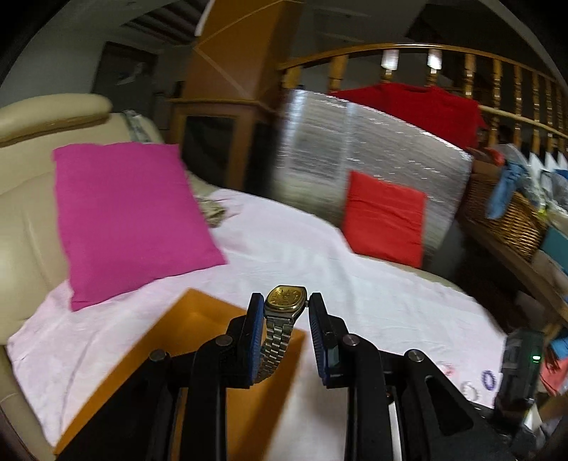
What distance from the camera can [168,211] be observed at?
1.423 feet

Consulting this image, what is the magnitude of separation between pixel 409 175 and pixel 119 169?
1.13 meters

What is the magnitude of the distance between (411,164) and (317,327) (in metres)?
1.08

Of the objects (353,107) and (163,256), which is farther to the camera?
(353,107)

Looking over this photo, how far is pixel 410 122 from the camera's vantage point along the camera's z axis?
0.79 metres

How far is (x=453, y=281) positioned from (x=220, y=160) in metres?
1.48

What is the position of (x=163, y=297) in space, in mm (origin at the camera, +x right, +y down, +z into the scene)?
(-233, 106, 372)

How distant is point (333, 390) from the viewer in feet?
0.89

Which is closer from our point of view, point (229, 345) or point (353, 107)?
point (229, 345)

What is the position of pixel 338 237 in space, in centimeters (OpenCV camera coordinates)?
(18.8, -2.1, 71.3)

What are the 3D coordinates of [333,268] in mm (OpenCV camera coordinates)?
(140, 68, 583)

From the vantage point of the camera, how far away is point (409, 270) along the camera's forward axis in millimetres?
771

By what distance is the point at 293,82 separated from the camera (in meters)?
0.89

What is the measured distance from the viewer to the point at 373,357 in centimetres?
6.5

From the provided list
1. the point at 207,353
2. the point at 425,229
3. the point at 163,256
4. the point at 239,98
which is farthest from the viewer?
the point at 425,229

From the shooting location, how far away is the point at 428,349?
355 mm

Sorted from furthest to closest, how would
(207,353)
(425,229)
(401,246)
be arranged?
(425,229)
(401,246)
(207,353)

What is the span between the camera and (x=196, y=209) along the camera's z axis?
512 mm

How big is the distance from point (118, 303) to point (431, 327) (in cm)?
70.5

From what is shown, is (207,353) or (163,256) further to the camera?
(163,256)

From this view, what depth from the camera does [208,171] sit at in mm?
910

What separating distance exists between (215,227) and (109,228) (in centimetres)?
33.3

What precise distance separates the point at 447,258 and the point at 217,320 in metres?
1.26
